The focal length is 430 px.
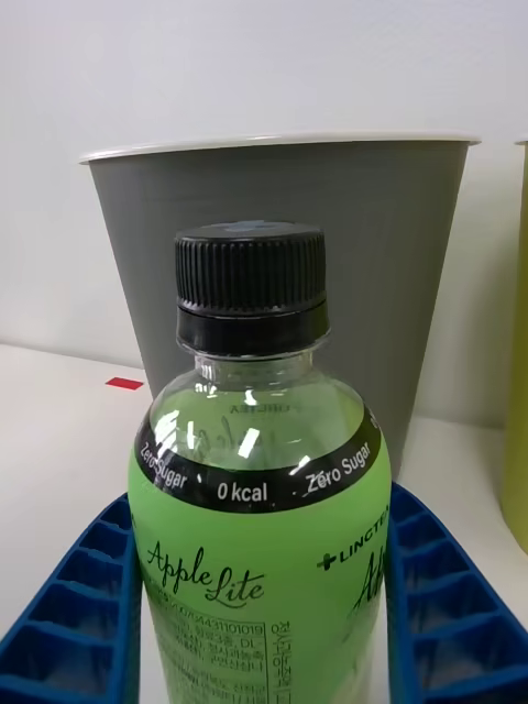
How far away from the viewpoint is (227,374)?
0.298 ft

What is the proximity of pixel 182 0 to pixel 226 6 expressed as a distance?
0.038 metres

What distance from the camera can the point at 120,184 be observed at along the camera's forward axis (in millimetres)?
179

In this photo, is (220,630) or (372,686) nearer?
(220,630)

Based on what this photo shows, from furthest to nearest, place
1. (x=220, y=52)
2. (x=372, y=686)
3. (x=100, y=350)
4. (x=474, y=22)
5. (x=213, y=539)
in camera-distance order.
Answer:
(x=100, y=350) → (x=220, y=52) → (x=474, y=22) → (x=372, y=686) → (x=213, y=539)

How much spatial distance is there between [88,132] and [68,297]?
0.628 ft

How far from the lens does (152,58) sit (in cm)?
35.8

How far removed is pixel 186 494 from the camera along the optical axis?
0.085 meters

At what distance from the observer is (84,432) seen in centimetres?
40.0

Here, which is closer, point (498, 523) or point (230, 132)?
point (498, 523)

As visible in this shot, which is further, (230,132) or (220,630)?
(230,132)

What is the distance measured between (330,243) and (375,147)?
38 millimetres

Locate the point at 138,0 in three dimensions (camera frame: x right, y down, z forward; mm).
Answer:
(-100, -283, 343)

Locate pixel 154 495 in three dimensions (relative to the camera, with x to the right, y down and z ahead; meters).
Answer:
(-0.022, 0.030, 0.089)

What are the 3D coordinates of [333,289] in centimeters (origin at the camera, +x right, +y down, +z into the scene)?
(3.0, -2.7, 18.2)

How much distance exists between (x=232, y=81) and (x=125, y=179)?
0.226 metres

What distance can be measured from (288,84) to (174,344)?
243mm

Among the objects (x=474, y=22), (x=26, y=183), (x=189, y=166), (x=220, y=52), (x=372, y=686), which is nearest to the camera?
(x=189, y=166)

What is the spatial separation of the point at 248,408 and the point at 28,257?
51.9cm

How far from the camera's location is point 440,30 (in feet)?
0.926

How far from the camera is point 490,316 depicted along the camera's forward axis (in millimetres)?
347

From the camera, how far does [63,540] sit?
28.2 centimetres

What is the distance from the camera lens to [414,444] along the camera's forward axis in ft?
1.198
